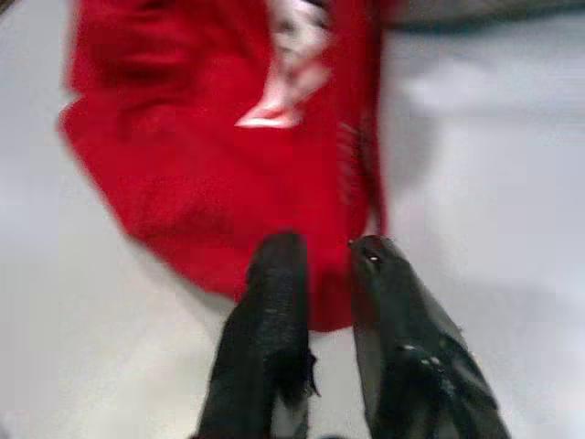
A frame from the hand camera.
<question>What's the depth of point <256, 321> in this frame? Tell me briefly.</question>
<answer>I'd say 6.3 centimeters.</answer>
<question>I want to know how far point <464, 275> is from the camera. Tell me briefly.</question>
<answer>16.8 centimeters or so.</answer>
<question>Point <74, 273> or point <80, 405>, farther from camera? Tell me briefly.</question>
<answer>Point <74, 273> is the more distant one.</answer>
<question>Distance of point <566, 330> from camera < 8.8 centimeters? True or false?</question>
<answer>false</answer>
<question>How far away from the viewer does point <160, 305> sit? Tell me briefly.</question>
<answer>Looks like 20.4 centimeters.</answer>
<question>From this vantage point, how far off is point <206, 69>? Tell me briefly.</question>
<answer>It's 28.4 centimeters away.</answer>
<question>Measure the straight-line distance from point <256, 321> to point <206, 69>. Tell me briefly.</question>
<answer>26.4 centimeters or so.</answer>
